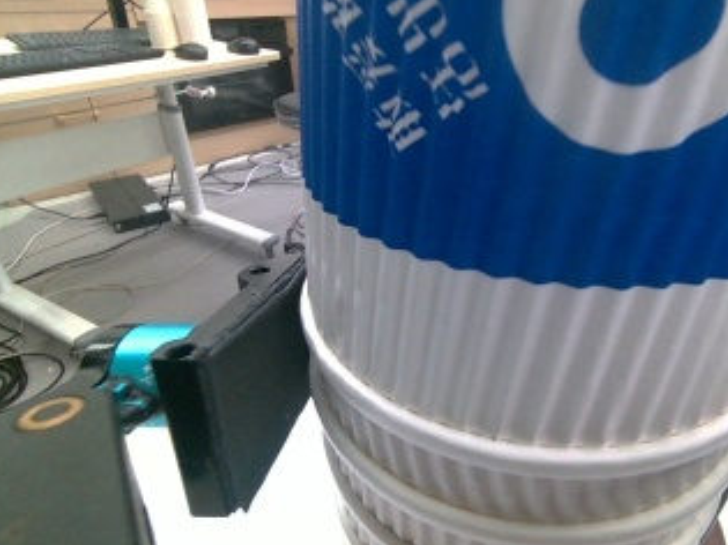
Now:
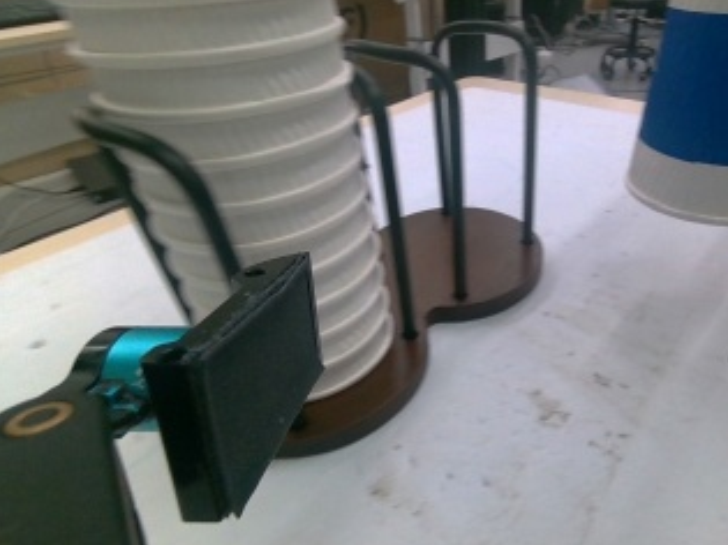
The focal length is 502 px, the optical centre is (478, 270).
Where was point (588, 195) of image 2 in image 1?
out of view
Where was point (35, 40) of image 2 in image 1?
[85, 87]
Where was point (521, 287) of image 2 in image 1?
out of view
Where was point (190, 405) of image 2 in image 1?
on the gripper
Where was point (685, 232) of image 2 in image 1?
out of view
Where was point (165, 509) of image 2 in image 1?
out of view
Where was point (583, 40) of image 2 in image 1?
hidden
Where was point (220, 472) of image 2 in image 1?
on the gripper
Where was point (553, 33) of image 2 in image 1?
hidden
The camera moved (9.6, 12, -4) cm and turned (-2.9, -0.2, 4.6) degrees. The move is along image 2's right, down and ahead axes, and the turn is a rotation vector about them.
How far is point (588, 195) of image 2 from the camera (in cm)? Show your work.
Same point in image 1: out of view, so can't triangulate
Depth ≈ 38.3 cm
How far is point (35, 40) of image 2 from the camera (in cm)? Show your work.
Same point in image 1: (85, 87)
Lens distortion: small
Corrected for the turn = (85, 87) rotated by (2.9, 0.2, -4.6) degrees = (66, 91)
Shift in y = 91 - 40 = 51 px
Pixels from centre = 91 - 270 = -179 px
Depth = (focal length × move down - pixels from centre × move ahead) / shift = (502 × 12 - (-179) × (-4)) / 51 = (6024 - 716) / 51 = 5308 / 51 = 104.1 cm
